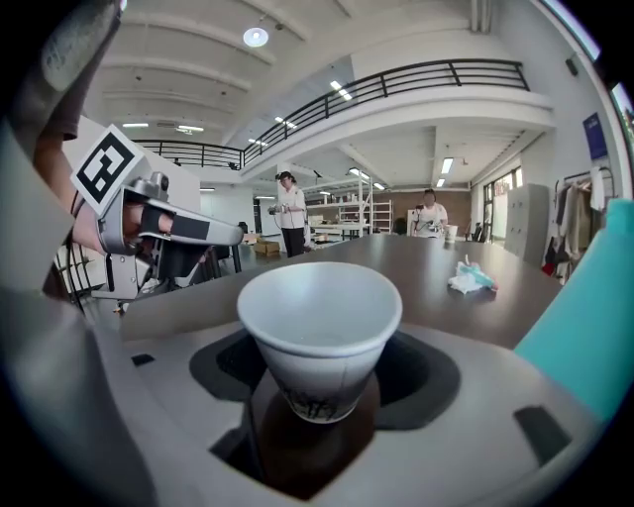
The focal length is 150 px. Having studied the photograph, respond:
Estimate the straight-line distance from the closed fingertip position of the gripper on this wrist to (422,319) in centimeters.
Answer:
16.3

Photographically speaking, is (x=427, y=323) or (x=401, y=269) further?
(x=401, y=269)

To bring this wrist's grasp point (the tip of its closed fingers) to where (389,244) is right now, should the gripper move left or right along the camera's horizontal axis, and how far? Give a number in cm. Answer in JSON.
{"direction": "right", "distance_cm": 33.0}

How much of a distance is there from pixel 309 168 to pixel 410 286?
16.731 ft

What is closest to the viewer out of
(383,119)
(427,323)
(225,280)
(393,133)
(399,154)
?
(427,323)

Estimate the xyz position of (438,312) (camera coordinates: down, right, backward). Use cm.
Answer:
(9.3, 17.2, -17.3)

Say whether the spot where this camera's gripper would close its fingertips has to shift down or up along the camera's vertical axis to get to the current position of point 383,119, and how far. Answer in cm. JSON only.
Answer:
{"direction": "up", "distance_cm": 202.3}

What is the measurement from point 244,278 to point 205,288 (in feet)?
0.288

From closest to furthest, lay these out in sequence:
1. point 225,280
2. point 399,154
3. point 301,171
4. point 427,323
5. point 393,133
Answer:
1. point 427,323
2. point 225,280
3. point 393,133
4. point 399,154
5. point 301,171

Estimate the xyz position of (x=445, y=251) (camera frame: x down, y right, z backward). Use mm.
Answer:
(9, 496, -486)

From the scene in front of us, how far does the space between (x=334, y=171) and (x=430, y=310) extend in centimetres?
540.9

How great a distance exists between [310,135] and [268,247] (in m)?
2.649

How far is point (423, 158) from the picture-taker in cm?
308.7

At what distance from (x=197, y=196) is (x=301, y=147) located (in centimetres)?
260.6

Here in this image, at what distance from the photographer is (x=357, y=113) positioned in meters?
1.896

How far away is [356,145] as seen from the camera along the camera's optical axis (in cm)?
293.9

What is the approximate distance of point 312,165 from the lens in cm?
435.0

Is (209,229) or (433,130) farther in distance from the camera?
(433,130)

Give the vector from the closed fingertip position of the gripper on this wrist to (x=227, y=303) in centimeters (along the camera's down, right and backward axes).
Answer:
(4.1, -15.0, -11.6)

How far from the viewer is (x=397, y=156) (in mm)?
3261

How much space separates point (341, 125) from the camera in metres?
2.185

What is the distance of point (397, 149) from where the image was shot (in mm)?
2877

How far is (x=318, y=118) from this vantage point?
276.0 cm

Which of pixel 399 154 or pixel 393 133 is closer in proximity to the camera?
pixel 393 133

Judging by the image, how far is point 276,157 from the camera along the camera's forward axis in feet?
11.146

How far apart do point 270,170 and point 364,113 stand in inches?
121.56

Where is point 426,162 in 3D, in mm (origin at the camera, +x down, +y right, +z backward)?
(-2378, 2959, -3266)
